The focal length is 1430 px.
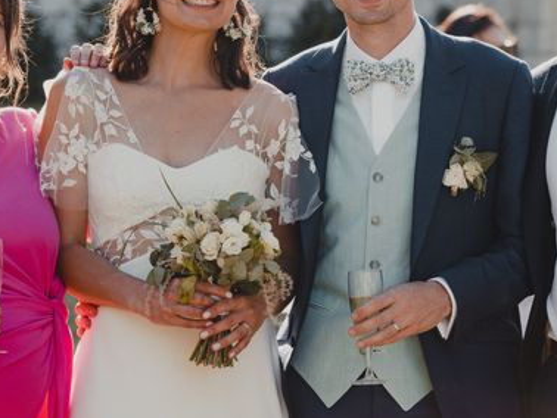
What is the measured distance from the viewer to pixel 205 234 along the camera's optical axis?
4.20 metres

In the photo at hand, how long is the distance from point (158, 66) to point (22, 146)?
0.53m

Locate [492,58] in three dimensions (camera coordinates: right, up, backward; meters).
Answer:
(0.69, 0.49, -4.61)

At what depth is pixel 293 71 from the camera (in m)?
4.78

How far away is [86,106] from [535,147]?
1.46 m

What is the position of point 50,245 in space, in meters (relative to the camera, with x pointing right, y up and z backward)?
(-0.73, -0.12, -4.60)

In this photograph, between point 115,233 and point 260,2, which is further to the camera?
point 260,2

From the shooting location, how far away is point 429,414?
14.5ft

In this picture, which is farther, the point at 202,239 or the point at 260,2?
the point at 260,2

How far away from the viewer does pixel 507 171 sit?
4.52m

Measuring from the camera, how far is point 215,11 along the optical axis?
4.71 meters

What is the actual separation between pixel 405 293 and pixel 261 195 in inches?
28.2

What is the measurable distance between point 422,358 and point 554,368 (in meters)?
0.42

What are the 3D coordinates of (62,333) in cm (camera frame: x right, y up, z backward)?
(-71, -41, -471)

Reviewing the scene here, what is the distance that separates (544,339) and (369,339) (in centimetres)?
74

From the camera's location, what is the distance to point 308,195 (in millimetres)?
4507

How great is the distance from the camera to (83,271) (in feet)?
15.1

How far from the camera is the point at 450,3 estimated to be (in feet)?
56.0

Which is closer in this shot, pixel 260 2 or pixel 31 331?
pixel 31 331

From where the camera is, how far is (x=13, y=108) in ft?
16.2

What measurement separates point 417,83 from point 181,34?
815mm
